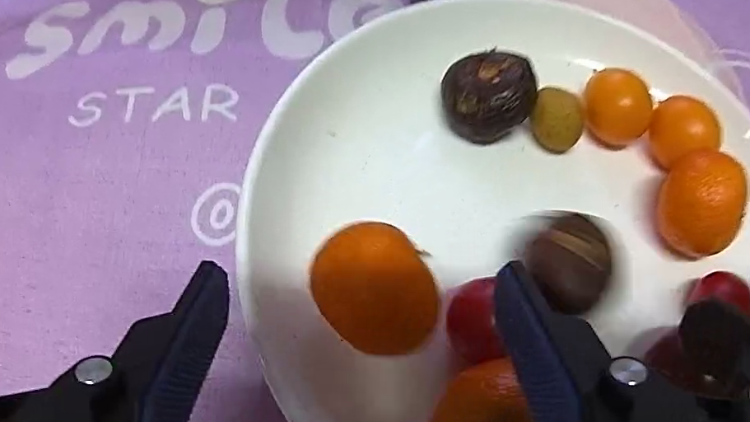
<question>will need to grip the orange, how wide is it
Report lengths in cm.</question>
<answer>3.8 centimetres.</answer>
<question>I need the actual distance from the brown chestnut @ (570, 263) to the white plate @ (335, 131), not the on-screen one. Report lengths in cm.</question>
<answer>10.6 centimetres.</answer>
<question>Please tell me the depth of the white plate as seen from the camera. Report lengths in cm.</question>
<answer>20.9 centimetres.</answer>
